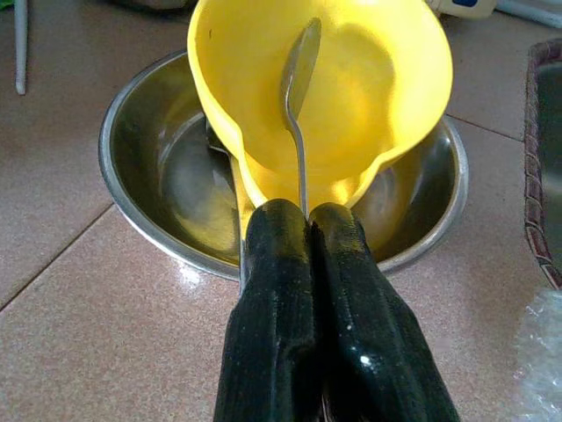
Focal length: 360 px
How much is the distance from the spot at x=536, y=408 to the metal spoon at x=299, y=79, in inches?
6.9 in
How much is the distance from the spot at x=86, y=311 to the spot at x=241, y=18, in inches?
5.7 in
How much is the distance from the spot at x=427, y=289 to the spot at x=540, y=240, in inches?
3.2 in
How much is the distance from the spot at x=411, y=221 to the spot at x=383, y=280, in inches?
4.4 in
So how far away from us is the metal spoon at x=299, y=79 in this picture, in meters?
0.183 m
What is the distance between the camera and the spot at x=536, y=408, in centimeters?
13.7 cm
